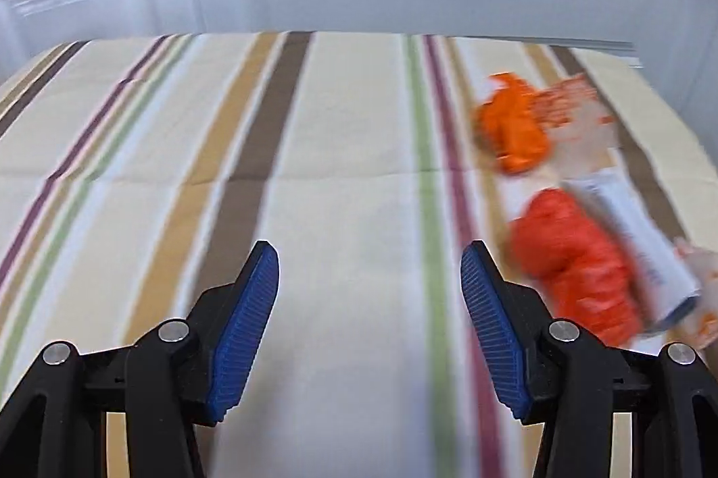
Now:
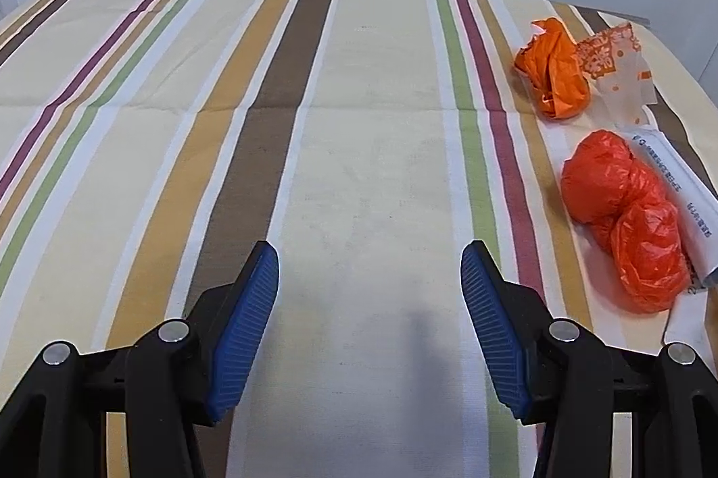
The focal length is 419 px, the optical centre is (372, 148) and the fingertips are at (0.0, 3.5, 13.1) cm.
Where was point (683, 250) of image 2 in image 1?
[631, 299]
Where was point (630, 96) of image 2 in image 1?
[590, 142]
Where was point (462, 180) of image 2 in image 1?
[416, 243]
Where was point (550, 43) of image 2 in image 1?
[505, 100]
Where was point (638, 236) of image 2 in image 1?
[578, 293]
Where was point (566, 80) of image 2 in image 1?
[521, 135]
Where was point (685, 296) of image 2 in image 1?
[641, 339]
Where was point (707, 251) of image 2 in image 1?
[658, 298]
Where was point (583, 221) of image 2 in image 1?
[533, 276]
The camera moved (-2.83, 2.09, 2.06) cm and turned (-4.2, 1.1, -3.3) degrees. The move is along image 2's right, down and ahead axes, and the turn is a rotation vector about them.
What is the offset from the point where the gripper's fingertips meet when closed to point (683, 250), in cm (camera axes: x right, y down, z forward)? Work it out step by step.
Match in image 1: (631, 299)
Lens distortion: too large to triangulate
Depth by eye ≈ 16.9 cm
Right of the camera ≈ 16.2 cm
Down from the camera ≈ 5.3 cm
Offset = (right, down, depth) - fingertips = (16.2, 5.3, 16.9) - (0.0, 3.5, 13.1) = (16.2, 1.8, 3.8) cm
Is that point where the fingertips would close? no
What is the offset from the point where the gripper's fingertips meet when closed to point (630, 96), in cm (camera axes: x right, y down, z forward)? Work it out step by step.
Match in image 1: (590, 142)
Lens distortion: too large to triangulate
Depth by eye ≈ 23.1 cm
Right of the camera ≈ 16.6 cm
Down from the camera ≈ -3.4 cm
Offset = (right, down, depth) - fingertips = (16.6, -3.4, 23.1) - (0.0, 3.5, 13.1) = (16.6, -6.9, 10.0) cm
Is that point where the fingertips would close? no
